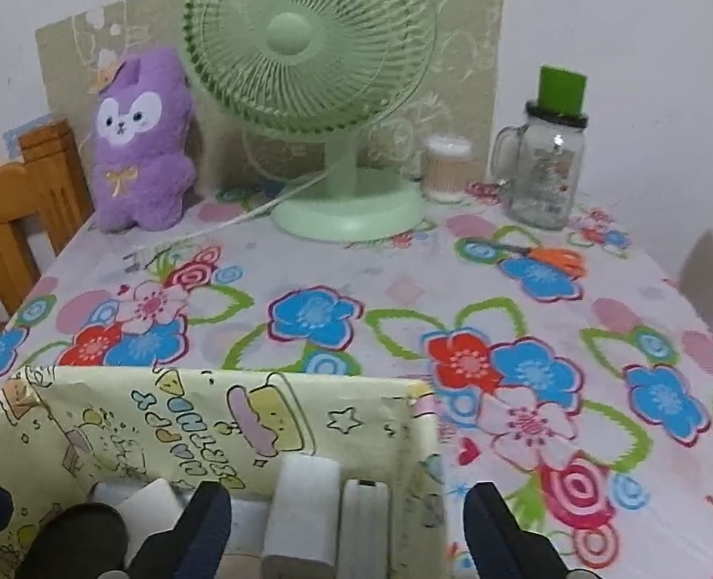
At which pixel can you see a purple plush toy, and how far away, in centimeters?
(139, 142), 45.4 centimeters

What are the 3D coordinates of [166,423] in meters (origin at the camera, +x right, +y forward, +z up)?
(-0.080, 0.175, -0.054)

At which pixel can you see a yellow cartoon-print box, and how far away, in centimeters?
[172, 401], 17.0 centimeters

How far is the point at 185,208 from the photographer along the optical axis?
1.800ft

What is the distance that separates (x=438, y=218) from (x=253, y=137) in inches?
10.21

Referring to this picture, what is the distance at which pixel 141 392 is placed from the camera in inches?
6.62

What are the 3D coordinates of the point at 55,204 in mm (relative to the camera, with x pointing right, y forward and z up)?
(-412, 528, 137)

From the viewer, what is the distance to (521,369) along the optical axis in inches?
12.25

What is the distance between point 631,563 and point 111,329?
0.418m

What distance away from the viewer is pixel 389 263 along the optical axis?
0.426 metres

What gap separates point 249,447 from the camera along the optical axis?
0.594 ft

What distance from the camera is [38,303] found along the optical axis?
0.390 meters

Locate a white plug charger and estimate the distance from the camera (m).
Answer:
(302, 527), 0.153 m

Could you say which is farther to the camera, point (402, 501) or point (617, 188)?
point (617, 188)

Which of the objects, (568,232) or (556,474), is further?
(568,232)

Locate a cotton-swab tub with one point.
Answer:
(448, 168)

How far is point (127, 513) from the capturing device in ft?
0.584

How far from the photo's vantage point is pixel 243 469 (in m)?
0.189

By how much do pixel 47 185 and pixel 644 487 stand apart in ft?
2.359

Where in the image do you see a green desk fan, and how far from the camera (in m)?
(309, 46), 0.314 m

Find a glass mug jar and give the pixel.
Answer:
(546, 172)

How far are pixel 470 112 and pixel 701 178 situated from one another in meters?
0.436

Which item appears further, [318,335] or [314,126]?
[314,126]
